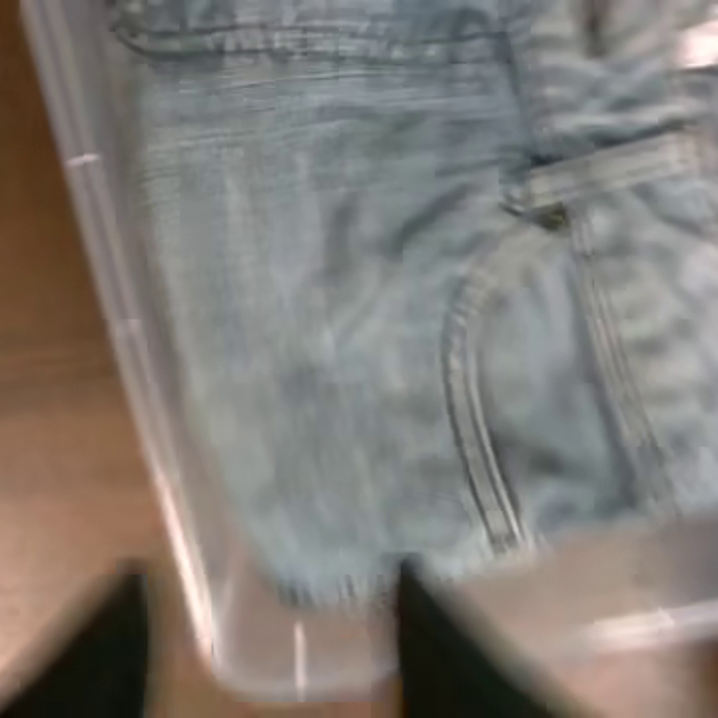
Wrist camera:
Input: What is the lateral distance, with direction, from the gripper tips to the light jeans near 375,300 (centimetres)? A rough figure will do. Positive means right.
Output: +3
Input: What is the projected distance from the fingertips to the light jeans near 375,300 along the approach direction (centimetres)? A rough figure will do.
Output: 12
